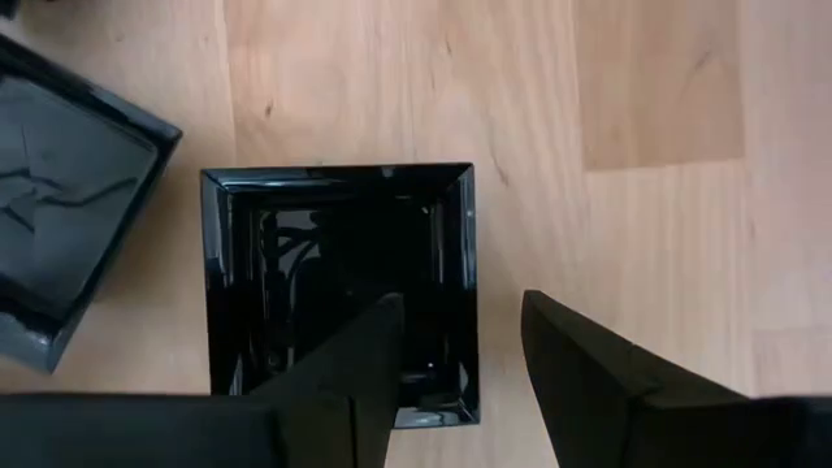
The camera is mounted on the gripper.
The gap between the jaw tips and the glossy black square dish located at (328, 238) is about 3.8 centimetres.
